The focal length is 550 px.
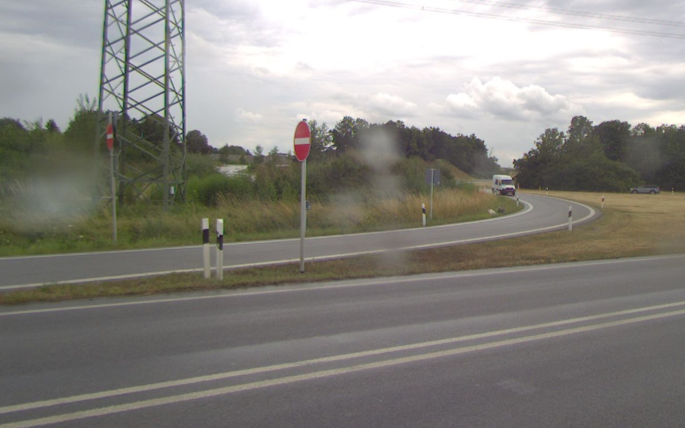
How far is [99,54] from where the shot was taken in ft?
79.8

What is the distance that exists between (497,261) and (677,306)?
4.76m

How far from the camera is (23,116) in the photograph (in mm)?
61677

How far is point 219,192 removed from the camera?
31.9 metres

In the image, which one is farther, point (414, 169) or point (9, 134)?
point (9, 134)

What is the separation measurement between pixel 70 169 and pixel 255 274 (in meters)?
41.3

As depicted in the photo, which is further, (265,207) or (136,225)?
(265,207)

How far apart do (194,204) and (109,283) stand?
1789 cm

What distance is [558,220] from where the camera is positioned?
2601 centimetres

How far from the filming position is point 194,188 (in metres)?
31.7

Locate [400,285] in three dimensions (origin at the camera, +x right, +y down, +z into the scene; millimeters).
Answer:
(961, 1123, 9063)

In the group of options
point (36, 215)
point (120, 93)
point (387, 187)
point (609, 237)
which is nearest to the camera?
point (609, 237)

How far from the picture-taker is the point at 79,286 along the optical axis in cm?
860

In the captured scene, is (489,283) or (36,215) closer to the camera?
(489,283)

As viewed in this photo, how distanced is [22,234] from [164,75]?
8975 mm

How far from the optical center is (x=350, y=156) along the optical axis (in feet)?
126

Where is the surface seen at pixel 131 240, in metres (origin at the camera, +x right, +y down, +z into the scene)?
(-6.24, 0.75, 17.47)

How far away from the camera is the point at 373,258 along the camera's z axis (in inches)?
495

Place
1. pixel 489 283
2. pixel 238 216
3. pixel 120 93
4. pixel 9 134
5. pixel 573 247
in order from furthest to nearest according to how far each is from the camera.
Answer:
pixel 9 134 → pixel 120 93 → pixel 238 216 → pixel 573 247 → pixel 489 283

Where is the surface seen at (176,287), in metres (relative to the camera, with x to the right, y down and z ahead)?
(-2.47, 1.06, 8.75)

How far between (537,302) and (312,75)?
5811 millimetres

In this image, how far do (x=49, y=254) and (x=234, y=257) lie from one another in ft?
14.1

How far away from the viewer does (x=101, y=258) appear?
40.8 ft
